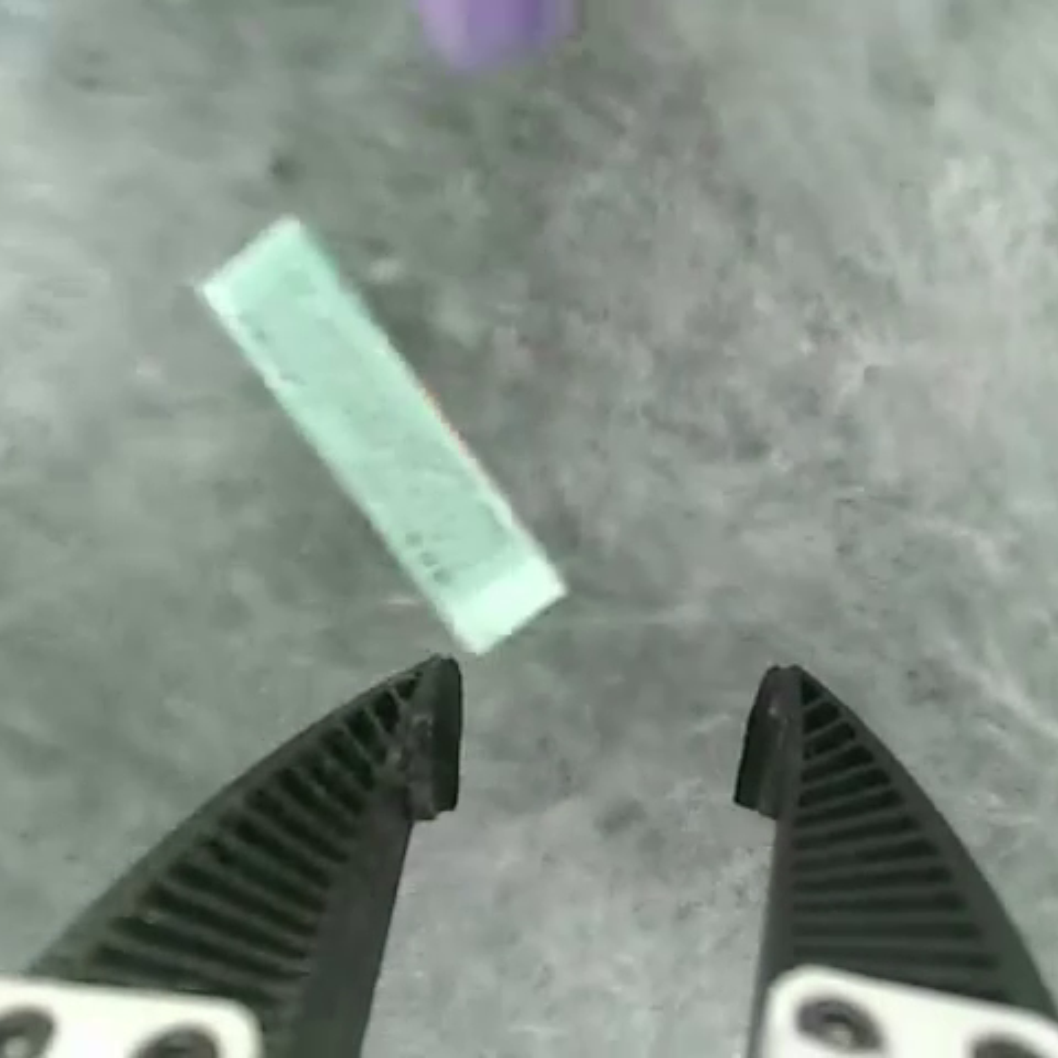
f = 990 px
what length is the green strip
2.6 inches.
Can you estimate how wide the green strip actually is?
0.7 inches.
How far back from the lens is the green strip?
5.5 inches.
